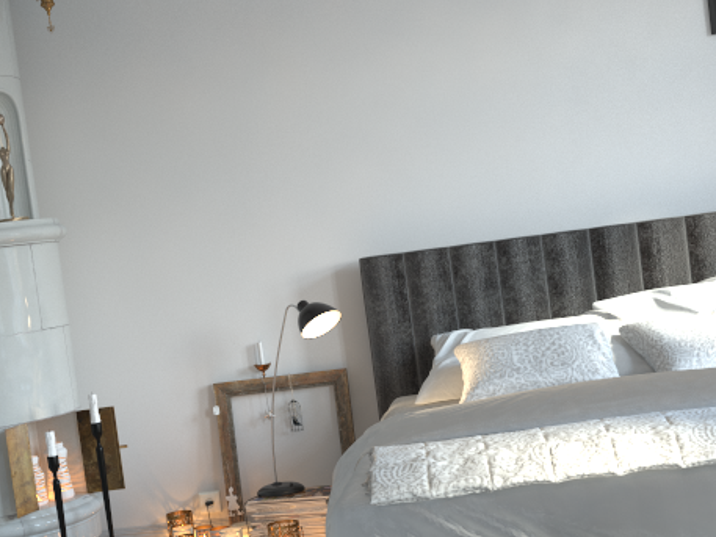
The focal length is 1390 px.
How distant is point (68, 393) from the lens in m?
5.01

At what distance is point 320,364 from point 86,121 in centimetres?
133

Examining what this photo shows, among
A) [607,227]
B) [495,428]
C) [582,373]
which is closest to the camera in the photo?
[495,428]

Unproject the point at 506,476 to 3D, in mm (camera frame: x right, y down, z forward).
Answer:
(337, 475, 3187)

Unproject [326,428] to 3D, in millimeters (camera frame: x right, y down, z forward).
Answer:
(-123, 625, 5416)

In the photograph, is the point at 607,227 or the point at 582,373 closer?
the point at 582,373

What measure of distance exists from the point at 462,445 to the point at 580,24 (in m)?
2.36

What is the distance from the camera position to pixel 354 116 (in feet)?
17.6

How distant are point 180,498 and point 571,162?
6.56ft

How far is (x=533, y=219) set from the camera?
532cm

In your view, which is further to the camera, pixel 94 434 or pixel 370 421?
pixel 370 421

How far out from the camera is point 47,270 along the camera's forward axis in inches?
196

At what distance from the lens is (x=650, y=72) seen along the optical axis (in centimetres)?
526

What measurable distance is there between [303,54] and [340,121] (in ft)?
0.97

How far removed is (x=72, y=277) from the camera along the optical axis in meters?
5.48

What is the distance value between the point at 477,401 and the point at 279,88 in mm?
1721

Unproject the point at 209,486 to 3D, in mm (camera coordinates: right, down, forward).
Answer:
(-591, 866, 5466)

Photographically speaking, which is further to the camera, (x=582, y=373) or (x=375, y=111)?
(x=375, y=111)

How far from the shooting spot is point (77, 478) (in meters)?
5.08

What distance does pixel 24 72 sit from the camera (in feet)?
17.9

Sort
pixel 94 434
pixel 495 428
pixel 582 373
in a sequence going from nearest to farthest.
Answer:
1. pixel 495 428
2. pixel 582 373
3. pixel 94 434

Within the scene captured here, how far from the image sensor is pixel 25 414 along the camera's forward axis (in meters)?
4.83

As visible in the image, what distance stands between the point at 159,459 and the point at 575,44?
226 cm
